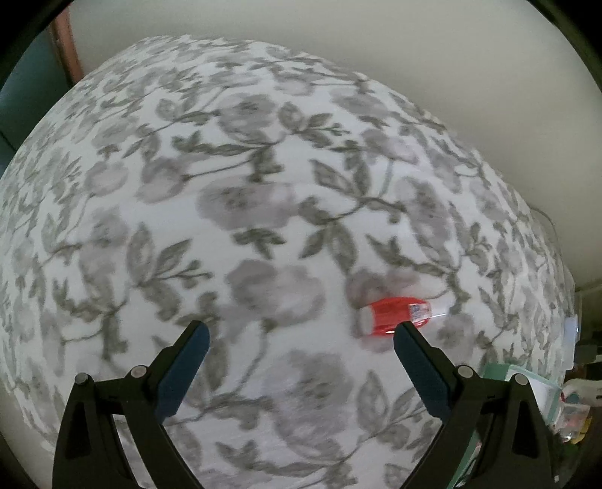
Find the depth of the spot at pixel (370,204). [millimetres] -> 191
distance the spot at pixel (155,211) and the spot at pixel (196,226)
[millimetres] -> 42
Report the depth value at the spot at pixel (343,306). [millimetres] -> 164
Seen from the camera, which is farther off, the spot at pixel (252,444) or the spot at pixel (155,211)? -> spot at pixel (155,211)
Camera distance of the spot at pixel (237,223) in millimetres? -> 169
is the spot at pixel (287,204) further away than 100 millimeters from cam
(yes/no) -> yes
Give the depth of the spot at pixel (196,226) relative to the camera. [millimetres] -> 164
